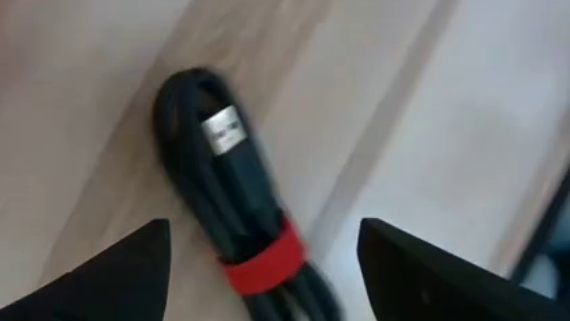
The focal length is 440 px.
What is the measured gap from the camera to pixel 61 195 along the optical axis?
13.3 centimetres

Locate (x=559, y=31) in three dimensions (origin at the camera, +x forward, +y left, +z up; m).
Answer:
(0.253, -0.145, 0.069)

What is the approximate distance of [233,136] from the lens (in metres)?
0.141

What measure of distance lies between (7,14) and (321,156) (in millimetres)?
123

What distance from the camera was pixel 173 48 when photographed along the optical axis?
144mm

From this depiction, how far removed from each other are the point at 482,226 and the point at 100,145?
204 millimetres

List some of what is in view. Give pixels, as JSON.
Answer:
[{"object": "red band", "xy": [263, 266]}]

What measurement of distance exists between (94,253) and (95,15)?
7.8 centimetres

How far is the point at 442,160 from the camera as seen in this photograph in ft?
0.732

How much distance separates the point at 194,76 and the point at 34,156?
0.055 m

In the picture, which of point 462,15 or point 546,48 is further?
point 546,48

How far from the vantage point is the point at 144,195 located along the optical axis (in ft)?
0.483

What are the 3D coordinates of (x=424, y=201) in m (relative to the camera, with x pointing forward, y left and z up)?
(0.222, -0.066, -0.020)

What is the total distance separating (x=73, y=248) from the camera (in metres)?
0.138

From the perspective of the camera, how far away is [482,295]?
0.070 metres

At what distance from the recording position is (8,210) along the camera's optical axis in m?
0.125

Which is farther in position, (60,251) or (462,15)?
(462,15)

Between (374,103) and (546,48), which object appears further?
(546,48)
